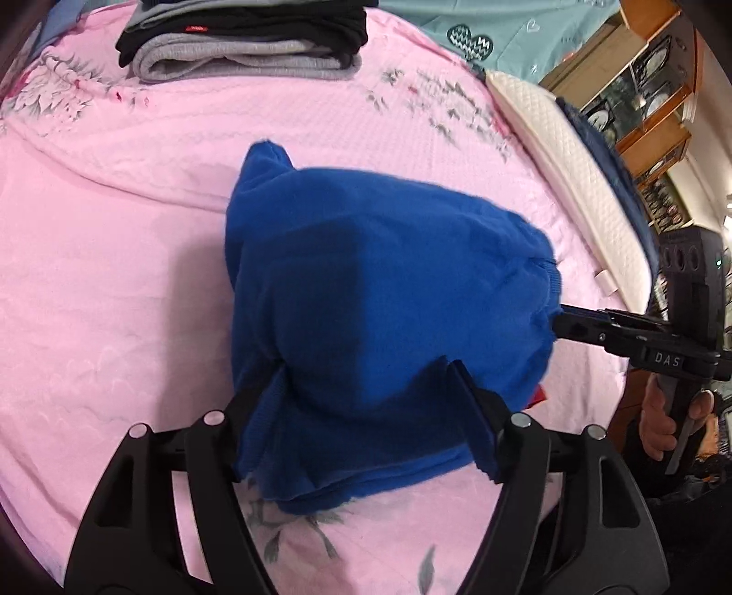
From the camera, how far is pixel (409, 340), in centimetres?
Depth: 10.3 centimetres.

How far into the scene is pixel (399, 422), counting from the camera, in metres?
The depth is 0.100 metres.

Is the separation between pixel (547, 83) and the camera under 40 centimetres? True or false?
false

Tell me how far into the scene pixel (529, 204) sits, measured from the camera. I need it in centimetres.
37.7 centimetres from the camera.

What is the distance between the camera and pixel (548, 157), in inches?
Close to 18.1 inches.

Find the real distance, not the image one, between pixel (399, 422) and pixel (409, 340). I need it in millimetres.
My estimate is 33 millimetres.

